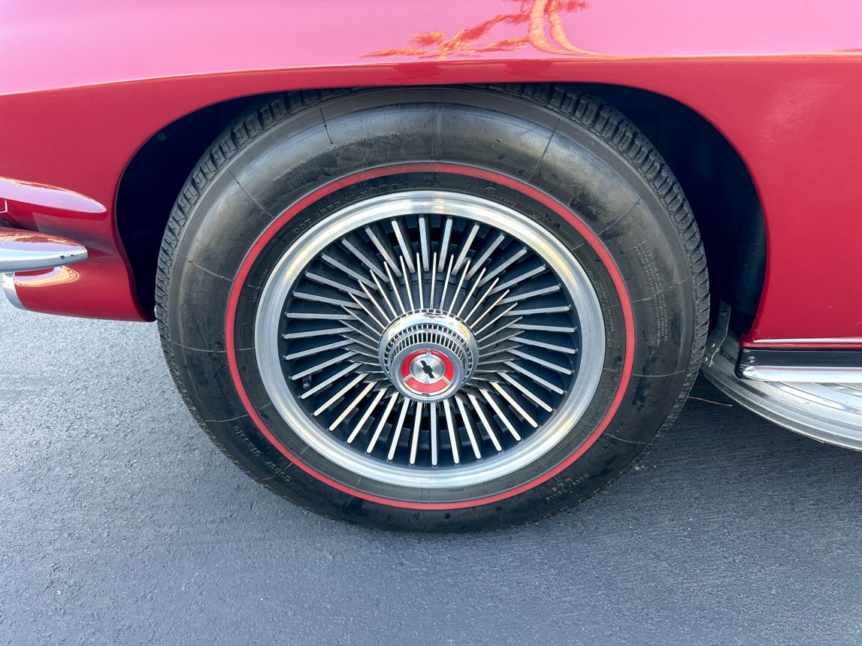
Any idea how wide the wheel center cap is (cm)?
12.0 cm
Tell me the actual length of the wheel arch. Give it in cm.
79.0 cm
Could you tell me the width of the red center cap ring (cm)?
6.6 cm
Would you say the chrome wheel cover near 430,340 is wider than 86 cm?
no
